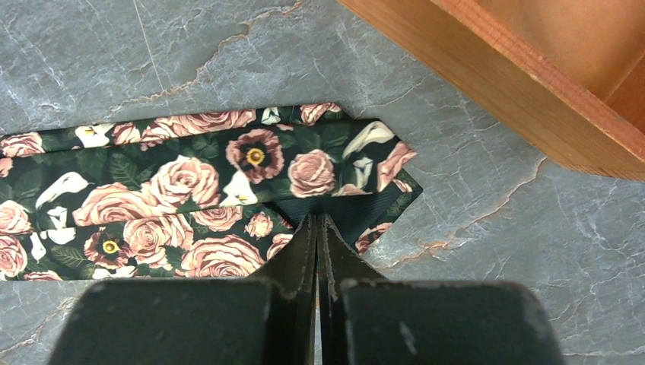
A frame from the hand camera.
What distance separates the spot at pixel 58,40 from the camera, in centimetres?
14.1
For the spot at pixel 22,46 and the spot at pixel 405,23, which is farther from the camera?
spot at pixel 22,46
Is the camera more than 8 cm away from the spot at pixel 441,121? Answer yes or no.
yes
Give an estimate of the distance between the spot at pixel 441,121 and the spot at pixel 484,252. Report lengths in centimetres.
6.6
